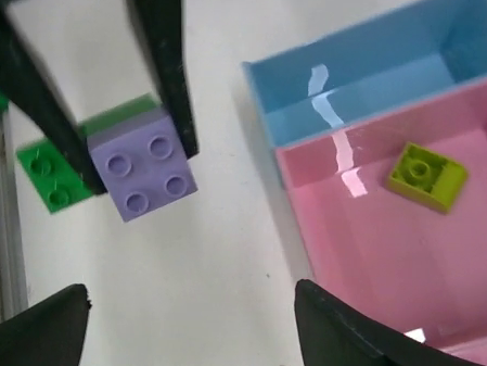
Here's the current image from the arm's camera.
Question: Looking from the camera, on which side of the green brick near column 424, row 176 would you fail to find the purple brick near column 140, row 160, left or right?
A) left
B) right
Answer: B) right

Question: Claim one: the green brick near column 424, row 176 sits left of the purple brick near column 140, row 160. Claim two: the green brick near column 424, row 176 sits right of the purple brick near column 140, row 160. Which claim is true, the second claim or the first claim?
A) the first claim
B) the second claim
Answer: B) the second claim

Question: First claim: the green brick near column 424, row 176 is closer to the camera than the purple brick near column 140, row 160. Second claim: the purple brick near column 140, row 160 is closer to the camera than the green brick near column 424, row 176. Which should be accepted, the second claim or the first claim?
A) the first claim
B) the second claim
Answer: B) the second claim

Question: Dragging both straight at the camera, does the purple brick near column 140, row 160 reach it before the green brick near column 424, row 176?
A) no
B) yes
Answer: B) yes

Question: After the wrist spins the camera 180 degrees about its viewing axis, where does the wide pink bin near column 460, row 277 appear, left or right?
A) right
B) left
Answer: B) left

